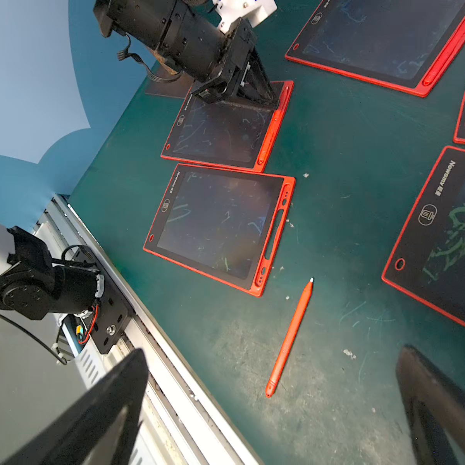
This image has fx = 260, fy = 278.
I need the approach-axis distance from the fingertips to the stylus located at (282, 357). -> 12.0 centimetres
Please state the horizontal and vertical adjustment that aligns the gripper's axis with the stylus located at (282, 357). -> 1.6 centimetres right, 15.4 centimetres down
